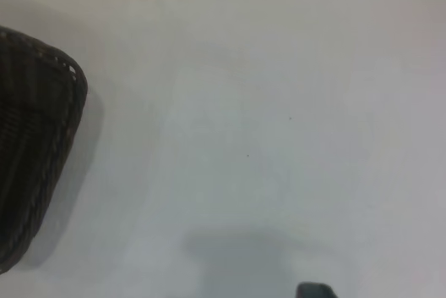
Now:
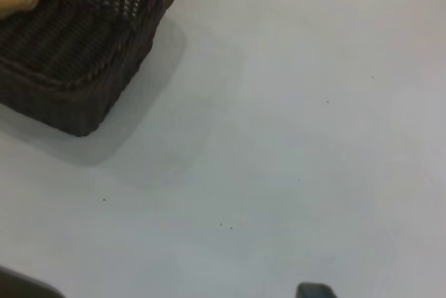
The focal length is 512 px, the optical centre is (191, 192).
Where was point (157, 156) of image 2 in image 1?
[94, 245]
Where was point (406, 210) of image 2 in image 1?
[321, 260]
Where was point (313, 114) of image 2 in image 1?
[235, 173]
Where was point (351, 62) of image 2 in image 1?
[269, 104]
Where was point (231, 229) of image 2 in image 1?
out of view
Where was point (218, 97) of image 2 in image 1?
[142, 170]
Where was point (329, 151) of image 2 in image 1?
[251, 212]
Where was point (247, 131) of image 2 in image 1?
[174, 203]
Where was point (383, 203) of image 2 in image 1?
[301, 257]
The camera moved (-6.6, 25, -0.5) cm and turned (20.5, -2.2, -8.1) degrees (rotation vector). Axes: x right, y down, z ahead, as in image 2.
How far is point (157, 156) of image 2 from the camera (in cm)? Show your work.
Match in image 1: (94, 245)
Lens distortion: small
Without the rotation = (94, 245) rotated by (-20.5, 2.2, 8.1) degrees = (84, 429)
Parallax in y = 429 − 156 = 273 px
Pixels from centre = 429 − 192 = 237 px
Depth = (focal length × move down − pixels from centre × move ahead) ÷ parallax = (512 × 25 − 237 × (-0.5)) ÷ 273 = (12800 − (-118.5)) ÷ 273 = 12918.5 ÷ 273 = 47.3 cm
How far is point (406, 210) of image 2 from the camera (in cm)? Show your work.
Match in image 1: (321, 260)
Lens distortion: small
Without the rotation = (321, 260) rotated by (-20.5, 2.2, 8.1) degrees = (334, 490)
Parallax in y = 490 − 210 = 280 px
Pixels from centre = 490 − 192 = 298 px
Depth = (focal length × move down − pixels from centre × move ahead) ÷ parallax = (512 × 25 − 298 × (-0.5)) ÷ 280 = (12800 − (-149)) ÷ 280 = 12949 ÷ 280 = 46.2 cm
